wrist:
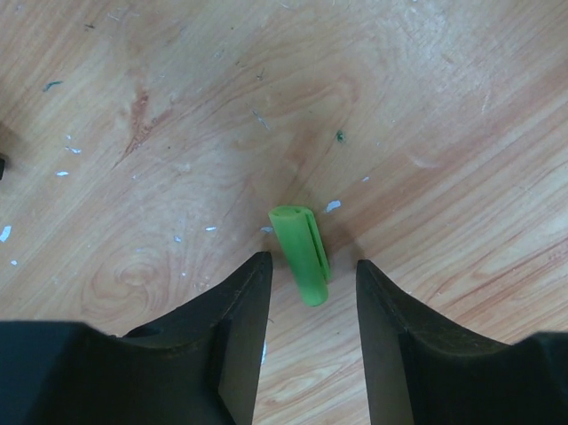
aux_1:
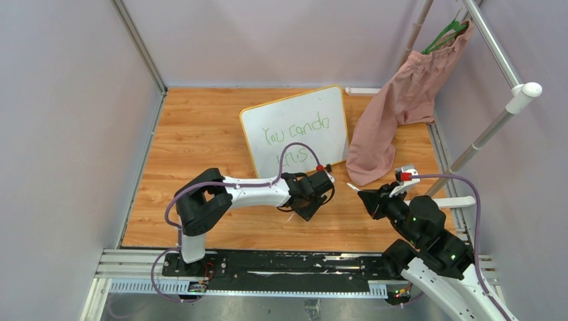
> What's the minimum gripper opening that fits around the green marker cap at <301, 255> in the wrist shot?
14 millimeters
